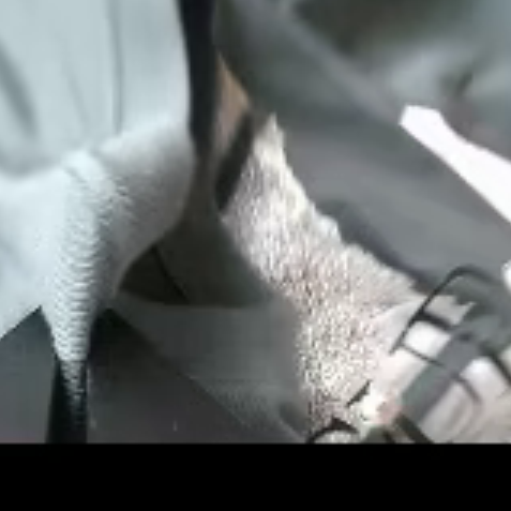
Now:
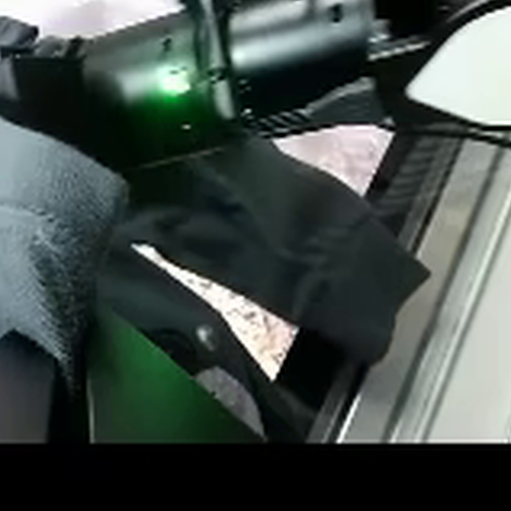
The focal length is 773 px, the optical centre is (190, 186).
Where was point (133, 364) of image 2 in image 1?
on the gripper
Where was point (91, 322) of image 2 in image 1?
on the gripper
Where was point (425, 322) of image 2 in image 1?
out of view
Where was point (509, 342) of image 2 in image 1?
out of view
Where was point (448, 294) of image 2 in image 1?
out of view
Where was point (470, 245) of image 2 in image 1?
out of view
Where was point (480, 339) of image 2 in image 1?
out of view
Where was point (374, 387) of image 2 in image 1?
out of view
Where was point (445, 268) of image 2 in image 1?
out of view
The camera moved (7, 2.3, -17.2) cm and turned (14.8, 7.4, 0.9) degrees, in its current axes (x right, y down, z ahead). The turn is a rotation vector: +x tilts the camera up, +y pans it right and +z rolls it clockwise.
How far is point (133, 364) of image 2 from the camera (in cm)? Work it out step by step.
Match in image 1: it moves with the camera, so can't triangulate
Estimated depth ≈ 12.4 cm
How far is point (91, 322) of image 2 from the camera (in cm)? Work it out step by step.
Match in image 1: it moves with the camera, so can't triangulate
Estimated depth ≈ 14.0 cm
